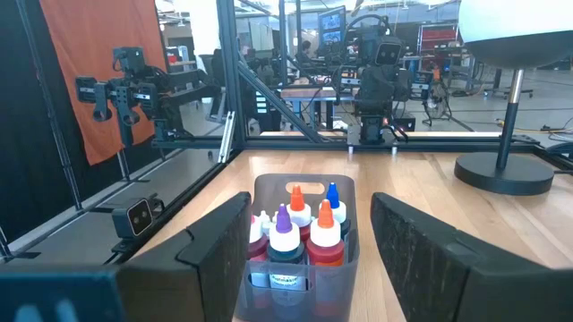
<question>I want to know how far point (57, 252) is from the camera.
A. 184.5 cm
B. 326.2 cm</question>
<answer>A.</answer>
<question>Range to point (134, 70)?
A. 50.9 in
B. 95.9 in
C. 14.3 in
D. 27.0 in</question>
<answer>D.</answer>
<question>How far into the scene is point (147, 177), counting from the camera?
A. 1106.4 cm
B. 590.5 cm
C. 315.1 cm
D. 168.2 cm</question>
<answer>C.</answer>
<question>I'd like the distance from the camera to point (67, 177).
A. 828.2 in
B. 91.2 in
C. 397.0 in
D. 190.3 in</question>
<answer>B.</answer>
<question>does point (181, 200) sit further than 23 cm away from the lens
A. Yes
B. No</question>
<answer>A.</answer>
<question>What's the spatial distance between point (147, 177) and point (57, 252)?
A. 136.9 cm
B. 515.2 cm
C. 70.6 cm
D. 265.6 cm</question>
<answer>A.</answer>
